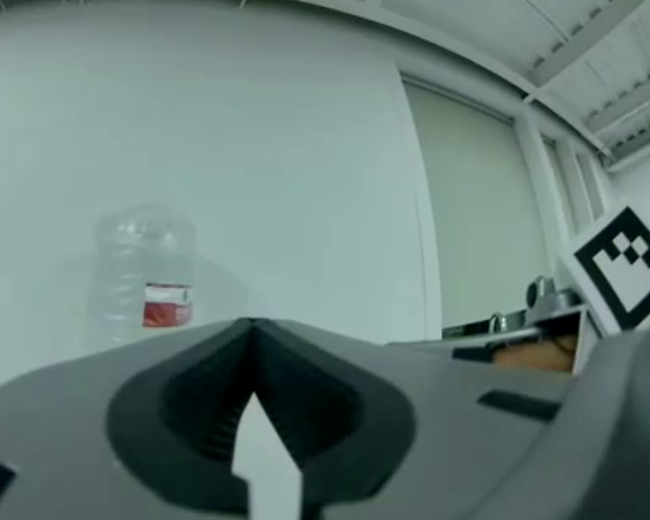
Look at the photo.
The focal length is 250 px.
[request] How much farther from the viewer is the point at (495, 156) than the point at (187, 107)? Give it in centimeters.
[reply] 106.5 centimeters
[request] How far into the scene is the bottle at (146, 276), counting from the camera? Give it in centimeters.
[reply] 47.3 centimeters
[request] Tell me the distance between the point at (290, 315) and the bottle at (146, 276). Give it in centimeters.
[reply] 50.5 centimeters
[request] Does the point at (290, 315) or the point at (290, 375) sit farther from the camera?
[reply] the point at (290, 315)
